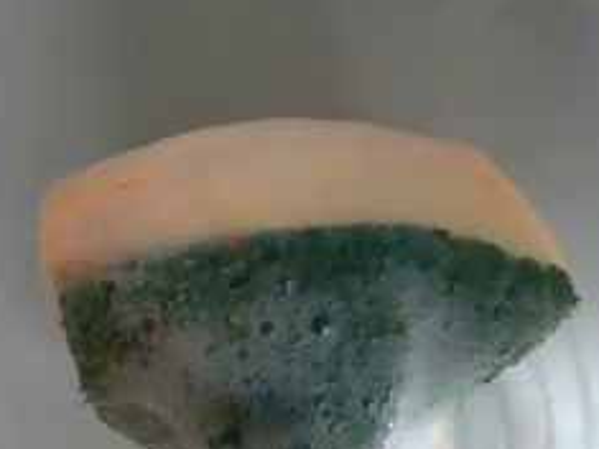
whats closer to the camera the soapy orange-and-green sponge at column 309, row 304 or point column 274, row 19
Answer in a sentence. The soapy orange-and-green sponge at column 309, row 304 is nearer the lens.
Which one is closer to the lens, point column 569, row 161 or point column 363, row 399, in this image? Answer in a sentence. Point column 363, row 399 sits closer.
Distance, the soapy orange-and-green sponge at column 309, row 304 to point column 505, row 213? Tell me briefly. Looks like 2.7 cm.
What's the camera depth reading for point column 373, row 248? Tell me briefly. Looks like 7.9 cm.
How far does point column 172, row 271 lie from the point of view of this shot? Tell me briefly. About 7.7 cm.
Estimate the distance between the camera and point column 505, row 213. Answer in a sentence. That's 9.2 cm.
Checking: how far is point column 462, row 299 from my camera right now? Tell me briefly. Close to 8.4 cm.
